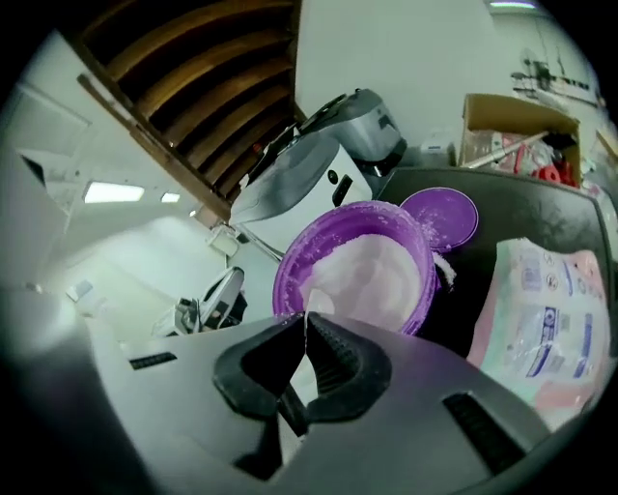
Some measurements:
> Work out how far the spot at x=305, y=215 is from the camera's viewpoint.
0.452 m
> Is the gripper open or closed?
The gripper is closed, with its fingertips together.
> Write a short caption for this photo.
Gripper over a tub of white powder
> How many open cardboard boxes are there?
One
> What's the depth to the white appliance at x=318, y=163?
0.445 m
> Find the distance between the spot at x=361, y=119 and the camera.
0.641 m
